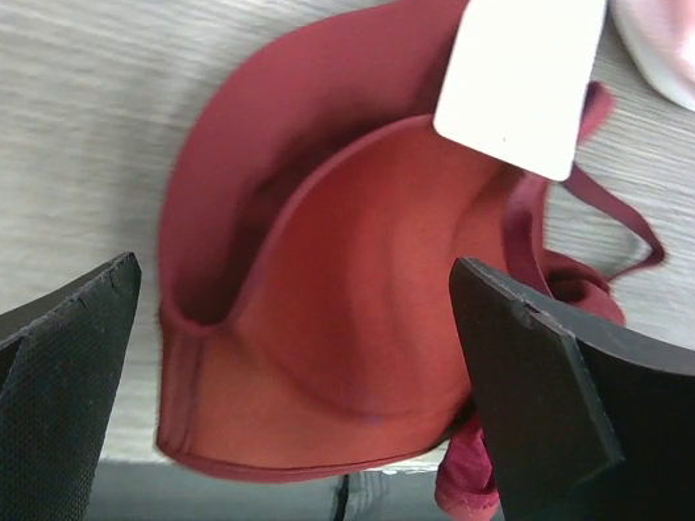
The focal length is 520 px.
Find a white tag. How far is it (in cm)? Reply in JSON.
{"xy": [528, 37], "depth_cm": 16.6}
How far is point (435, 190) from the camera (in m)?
0.178
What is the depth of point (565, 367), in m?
0.087
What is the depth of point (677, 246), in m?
0.257
